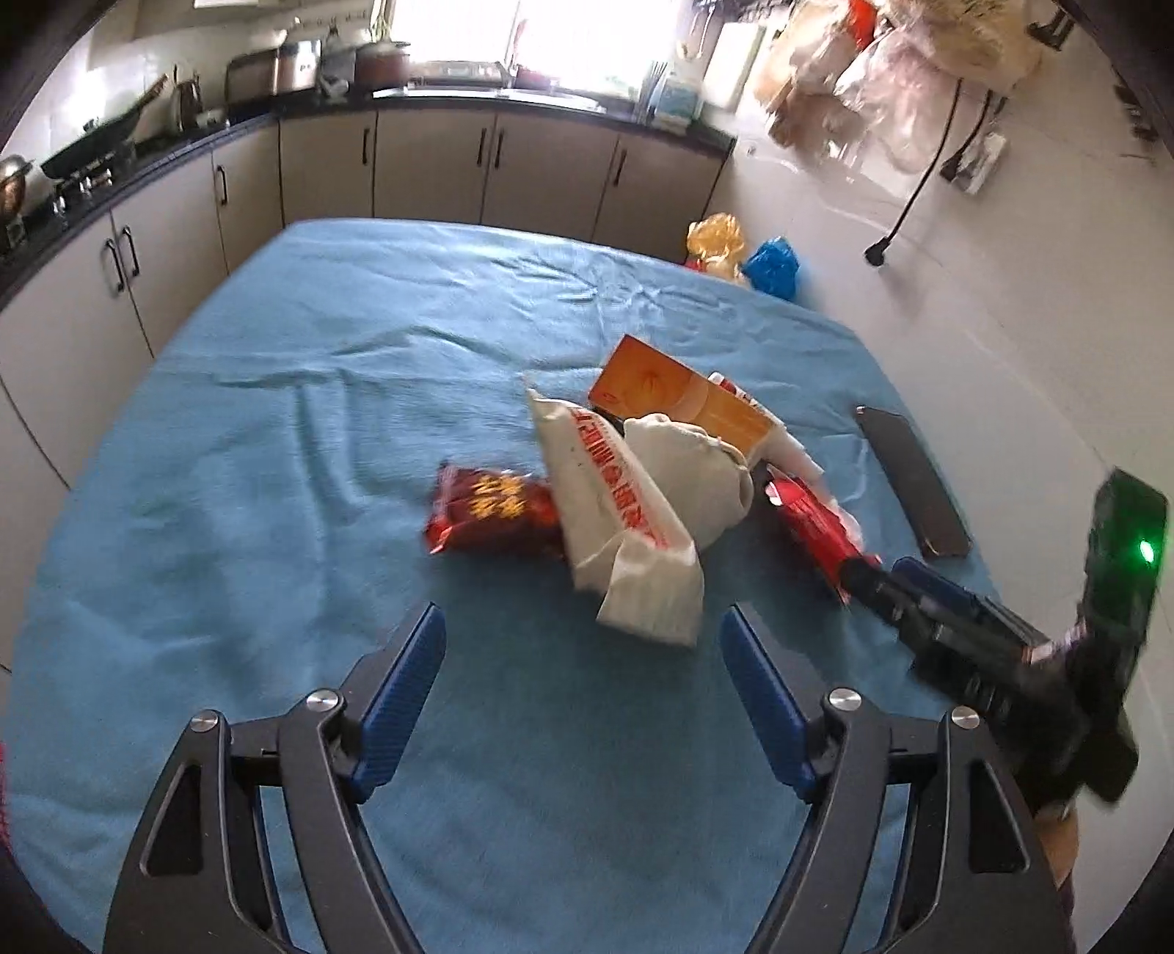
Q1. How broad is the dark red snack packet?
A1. 35mm

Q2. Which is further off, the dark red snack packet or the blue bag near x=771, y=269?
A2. The blue bag

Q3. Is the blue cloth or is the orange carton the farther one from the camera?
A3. The orange carton

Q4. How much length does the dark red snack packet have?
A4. 50mm

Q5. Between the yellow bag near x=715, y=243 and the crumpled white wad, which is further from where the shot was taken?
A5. The yellow bag

